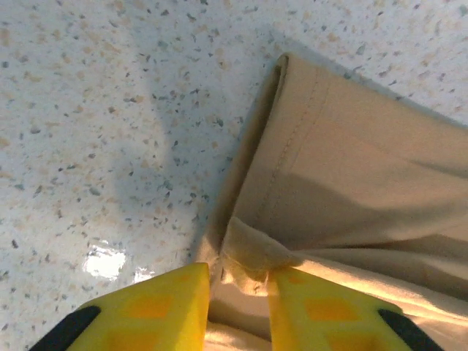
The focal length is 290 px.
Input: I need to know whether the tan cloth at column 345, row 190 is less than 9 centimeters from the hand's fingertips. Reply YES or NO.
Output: YES.
